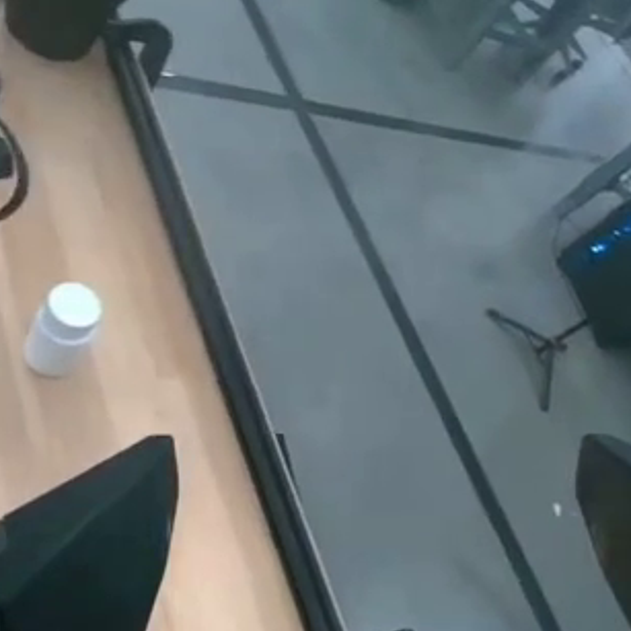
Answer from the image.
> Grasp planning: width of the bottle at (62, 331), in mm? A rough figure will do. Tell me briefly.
Probably around 38 millimeters.
